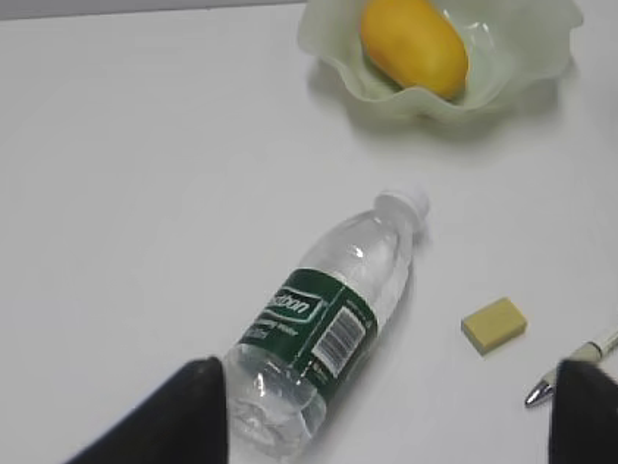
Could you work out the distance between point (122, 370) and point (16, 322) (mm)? 76 mm.
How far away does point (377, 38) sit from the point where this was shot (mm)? 547 mm.
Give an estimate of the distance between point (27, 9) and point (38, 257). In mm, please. 272 mm.
